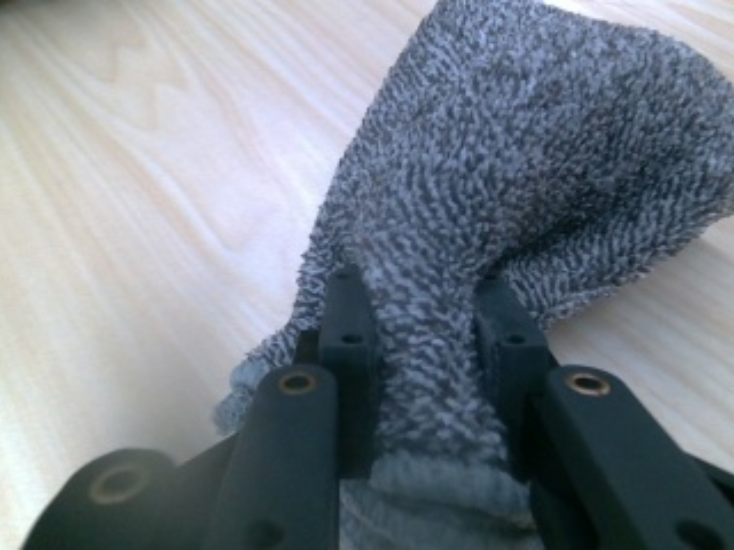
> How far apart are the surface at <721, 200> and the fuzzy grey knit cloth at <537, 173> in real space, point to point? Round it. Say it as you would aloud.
four centimetres
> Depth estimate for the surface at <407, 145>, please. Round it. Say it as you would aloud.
ten centimetres
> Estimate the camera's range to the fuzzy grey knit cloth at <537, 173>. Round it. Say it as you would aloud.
nine centimetres
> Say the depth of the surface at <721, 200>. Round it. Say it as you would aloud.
ten centimetres
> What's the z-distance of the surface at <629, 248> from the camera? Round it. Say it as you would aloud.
ten centimetres
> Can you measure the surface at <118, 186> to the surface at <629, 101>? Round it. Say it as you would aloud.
eighteen centimetres
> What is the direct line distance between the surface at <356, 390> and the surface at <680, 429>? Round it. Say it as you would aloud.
ten centimetres
